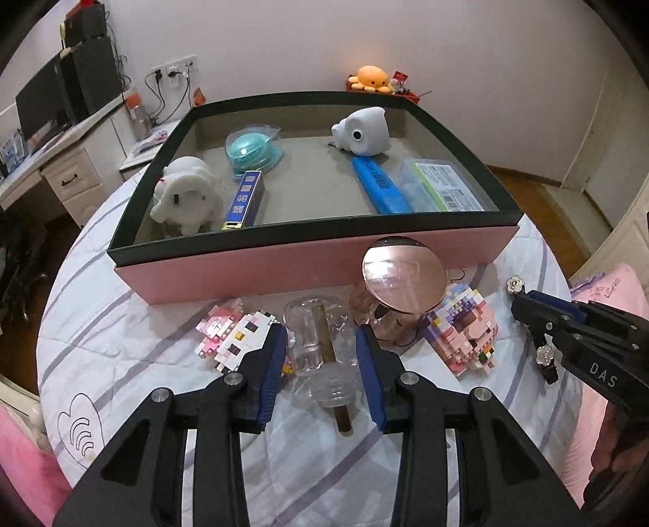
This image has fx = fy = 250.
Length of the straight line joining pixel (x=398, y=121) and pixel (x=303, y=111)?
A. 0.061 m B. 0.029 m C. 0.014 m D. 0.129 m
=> D
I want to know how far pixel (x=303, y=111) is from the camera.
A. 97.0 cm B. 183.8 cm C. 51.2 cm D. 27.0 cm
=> D
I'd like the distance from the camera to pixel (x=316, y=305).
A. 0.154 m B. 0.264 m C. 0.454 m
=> A
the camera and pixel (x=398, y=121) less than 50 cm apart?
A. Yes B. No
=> A
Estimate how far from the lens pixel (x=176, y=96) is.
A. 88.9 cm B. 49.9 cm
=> A
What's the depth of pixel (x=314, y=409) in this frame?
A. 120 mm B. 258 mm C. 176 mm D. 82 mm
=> A
